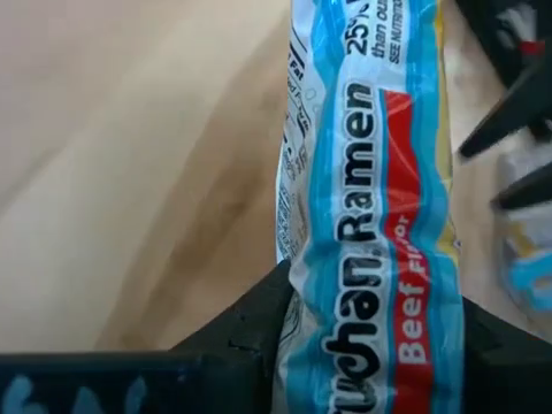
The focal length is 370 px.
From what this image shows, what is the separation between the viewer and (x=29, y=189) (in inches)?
4.19

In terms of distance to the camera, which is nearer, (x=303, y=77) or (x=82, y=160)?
(x=303, y=77)

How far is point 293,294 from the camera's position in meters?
0.082

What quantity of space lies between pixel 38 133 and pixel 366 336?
0.106m

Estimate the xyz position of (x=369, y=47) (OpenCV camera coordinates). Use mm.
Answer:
(16, -27, 62)

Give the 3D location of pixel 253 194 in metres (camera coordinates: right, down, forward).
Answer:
(-0.009, -0.005, 0.151)

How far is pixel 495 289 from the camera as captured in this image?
272 millimetres

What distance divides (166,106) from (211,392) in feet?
0.380

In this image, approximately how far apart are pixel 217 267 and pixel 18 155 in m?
0.067

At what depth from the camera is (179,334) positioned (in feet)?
0.403

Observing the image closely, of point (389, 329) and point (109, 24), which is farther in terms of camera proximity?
point (109, 24)

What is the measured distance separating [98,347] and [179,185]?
0.056 meters

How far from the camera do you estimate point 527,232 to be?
0.896ft

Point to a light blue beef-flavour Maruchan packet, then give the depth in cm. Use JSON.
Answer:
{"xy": [369, 197], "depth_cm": 5.6}

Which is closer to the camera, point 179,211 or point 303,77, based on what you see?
point 303,77

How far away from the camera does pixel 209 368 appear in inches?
1.49

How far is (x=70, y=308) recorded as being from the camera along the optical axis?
0.349ft

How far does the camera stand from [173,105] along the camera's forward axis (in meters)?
0.137
